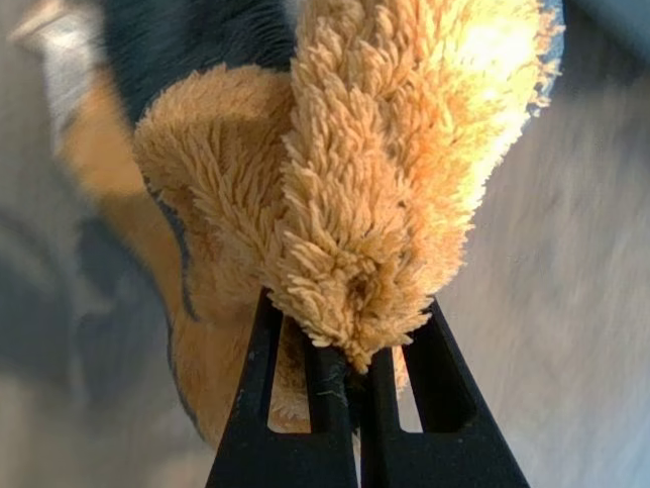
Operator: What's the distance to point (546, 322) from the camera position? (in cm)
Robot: 45.9
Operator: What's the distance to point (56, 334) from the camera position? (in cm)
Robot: 32.4
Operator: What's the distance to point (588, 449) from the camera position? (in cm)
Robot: 52.0
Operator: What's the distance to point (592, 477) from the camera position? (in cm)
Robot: 53.4
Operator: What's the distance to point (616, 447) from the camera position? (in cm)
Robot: 52.6
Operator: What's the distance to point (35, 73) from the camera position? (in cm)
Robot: 27.9
